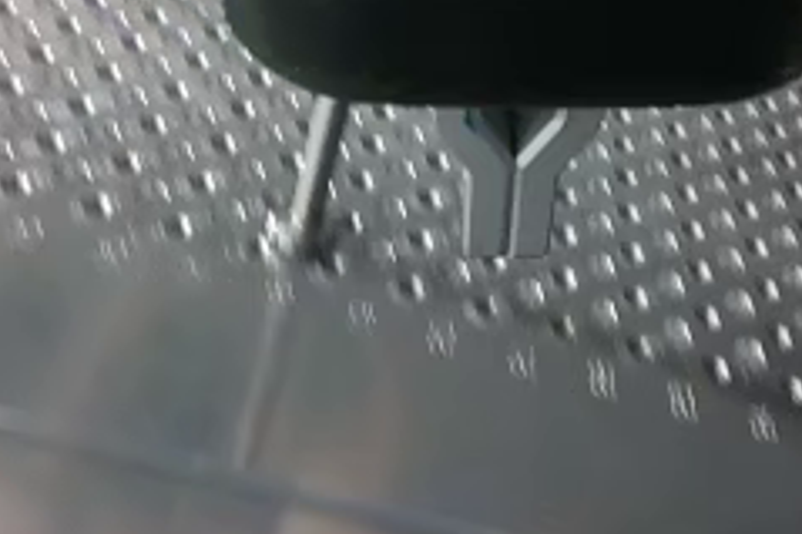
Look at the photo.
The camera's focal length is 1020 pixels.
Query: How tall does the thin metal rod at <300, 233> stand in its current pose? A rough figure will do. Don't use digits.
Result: Forty-one millimetres
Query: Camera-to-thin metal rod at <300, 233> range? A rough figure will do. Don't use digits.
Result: Two hundred fifty-three millimetres
